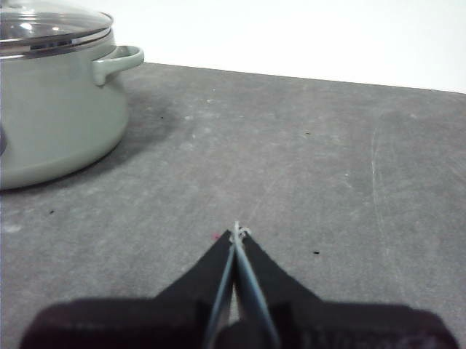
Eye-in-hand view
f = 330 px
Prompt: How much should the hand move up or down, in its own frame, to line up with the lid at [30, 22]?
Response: The up/down move of the end effector in its own frame that lines it up with the lid at [30, 22] is 10.1 cm up.

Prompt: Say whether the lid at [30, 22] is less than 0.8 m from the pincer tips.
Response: yes

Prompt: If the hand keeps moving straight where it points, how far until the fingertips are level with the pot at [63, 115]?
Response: The remaining forward travel before the fingers are even with the pot at [63, 115] is 19.1 cm.

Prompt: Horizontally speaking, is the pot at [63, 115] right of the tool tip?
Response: no

